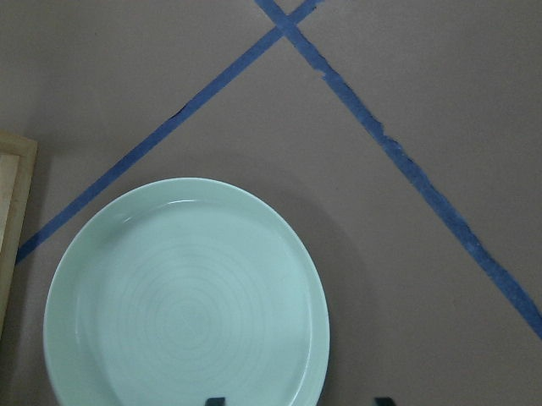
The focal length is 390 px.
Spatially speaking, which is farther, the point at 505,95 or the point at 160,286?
the point at 160,286

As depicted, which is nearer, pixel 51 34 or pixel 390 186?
pixel 390 186

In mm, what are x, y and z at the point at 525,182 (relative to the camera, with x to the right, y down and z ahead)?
(148, -13, 229)

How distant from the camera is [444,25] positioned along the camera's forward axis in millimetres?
250

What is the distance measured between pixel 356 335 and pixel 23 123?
1.013 feet

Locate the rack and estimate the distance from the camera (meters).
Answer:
[13, 220], 0.302 meters

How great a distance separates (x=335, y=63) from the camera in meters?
0.265

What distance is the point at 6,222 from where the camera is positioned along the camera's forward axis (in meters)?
0.298

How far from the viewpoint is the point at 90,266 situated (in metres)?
0.279

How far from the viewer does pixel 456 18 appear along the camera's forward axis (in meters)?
0.248

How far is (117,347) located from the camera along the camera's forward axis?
27.1cm

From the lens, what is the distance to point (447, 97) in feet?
0.802

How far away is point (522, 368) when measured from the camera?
21.7 centimetres

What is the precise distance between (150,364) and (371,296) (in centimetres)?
15.4

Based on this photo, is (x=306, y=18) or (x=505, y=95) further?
(x=306, y=18)

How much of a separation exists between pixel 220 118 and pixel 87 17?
152mm

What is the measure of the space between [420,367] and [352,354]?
3.9 cm

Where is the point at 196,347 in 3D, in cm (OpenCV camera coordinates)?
(-5.0, 9.4, 25.9)
